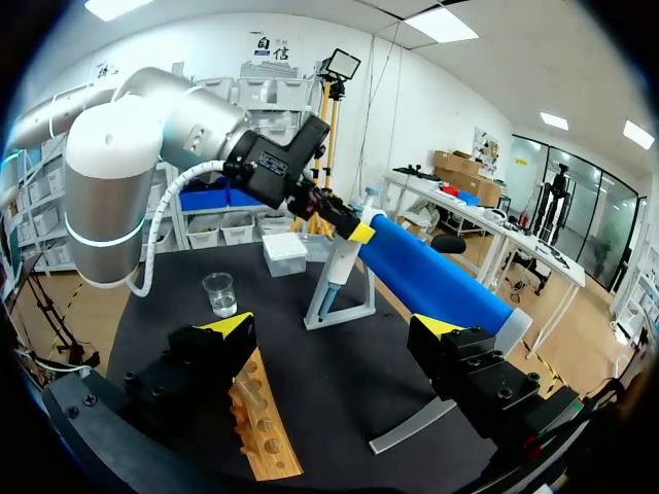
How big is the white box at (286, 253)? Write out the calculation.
Actual span ≈ 11.4 cm
Edge pixels: (264, 257), (306, 251)
Apparent span = √((306 - 264)² + (257 - 251)²) = 42 px
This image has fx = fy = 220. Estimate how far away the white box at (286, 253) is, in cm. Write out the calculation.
Distance from the camera = focal length × actual span / apparent span = 220 × 11.4 / 42 = 59.7 cm
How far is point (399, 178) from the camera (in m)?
2.250
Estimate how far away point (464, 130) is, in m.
2.962
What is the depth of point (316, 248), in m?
0.684
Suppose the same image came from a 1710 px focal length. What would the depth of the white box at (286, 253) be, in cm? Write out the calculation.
Distance from the camera = focal length × actual span / apparent span = 1710 × 11.4 / 42 = 464.1 cm
